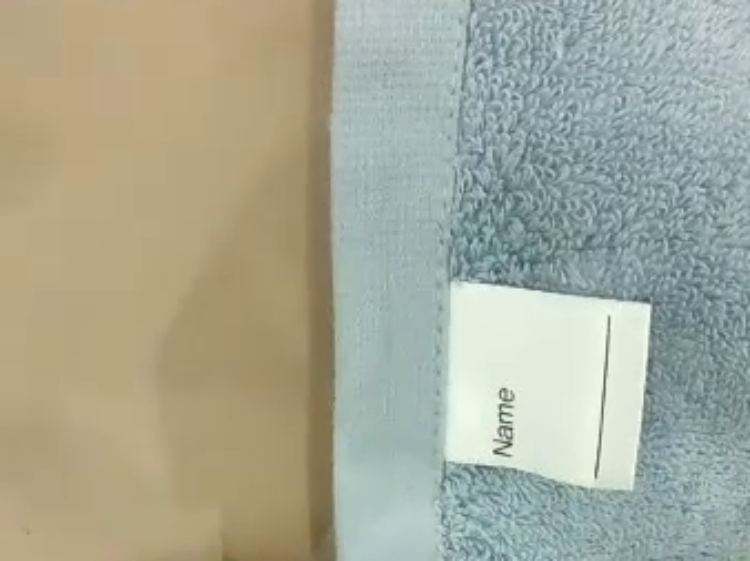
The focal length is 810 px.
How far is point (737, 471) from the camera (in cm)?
14.2
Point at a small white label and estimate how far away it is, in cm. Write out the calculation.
Position in the image: (544, 366)
Edge pixels: (450, 375), (641, 398)
Size in the image = sqrt((641 - 450)**2 + (398 - 375)**2) = 192 px
Real size ~ 3.3 cm
Depth = focal length * real size / size in the image = 810 * 3.3 / 192 = 13.9 cm
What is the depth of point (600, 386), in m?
0.133
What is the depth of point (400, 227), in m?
0.122
